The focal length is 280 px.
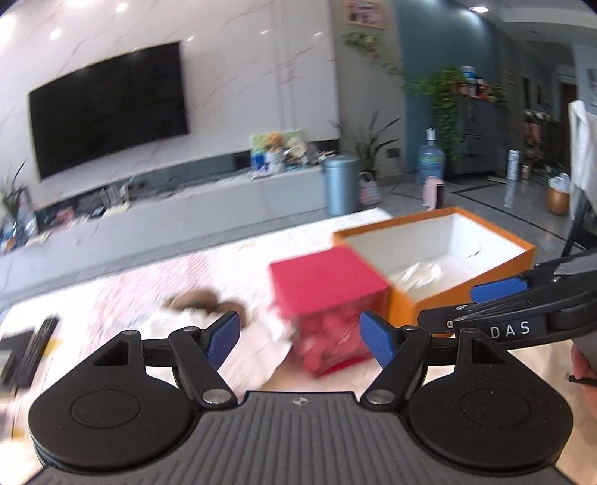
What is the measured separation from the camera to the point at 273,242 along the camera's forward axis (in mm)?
694

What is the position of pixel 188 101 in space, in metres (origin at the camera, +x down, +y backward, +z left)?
(-1.013, -1.612, 0.767)

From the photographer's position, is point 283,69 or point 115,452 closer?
point 115,452

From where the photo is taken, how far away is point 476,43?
2196 millimetres

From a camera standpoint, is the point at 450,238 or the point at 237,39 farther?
the point at 237,39

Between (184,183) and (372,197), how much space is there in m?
1.392

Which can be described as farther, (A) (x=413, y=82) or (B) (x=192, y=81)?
(A) (x=413, y=82)

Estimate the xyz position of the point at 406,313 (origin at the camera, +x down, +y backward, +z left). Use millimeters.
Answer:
(69, -281, -114)

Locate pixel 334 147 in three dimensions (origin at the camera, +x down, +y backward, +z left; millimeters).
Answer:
(-838, -2186, -275)

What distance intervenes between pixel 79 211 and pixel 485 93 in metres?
4.169

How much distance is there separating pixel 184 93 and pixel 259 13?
0.850 m

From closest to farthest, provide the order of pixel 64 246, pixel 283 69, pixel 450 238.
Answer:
1. pixel 450 238
2. pixel 64 246
3. pixel 283 69

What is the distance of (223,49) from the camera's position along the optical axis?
1.530m

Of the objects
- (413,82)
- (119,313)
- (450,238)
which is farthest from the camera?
(413,82)

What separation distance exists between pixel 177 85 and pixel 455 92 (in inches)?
97.70

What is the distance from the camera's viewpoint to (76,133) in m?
1.282

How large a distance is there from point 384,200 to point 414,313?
6.674ft

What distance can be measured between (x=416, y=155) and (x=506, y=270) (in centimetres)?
254.3

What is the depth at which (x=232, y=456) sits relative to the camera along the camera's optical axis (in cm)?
4.2

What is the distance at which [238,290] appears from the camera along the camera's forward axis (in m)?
0.519

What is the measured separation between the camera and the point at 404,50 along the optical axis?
6.571 feet

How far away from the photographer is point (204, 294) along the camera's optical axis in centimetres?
33.3

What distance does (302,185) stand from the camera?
1.942 metres
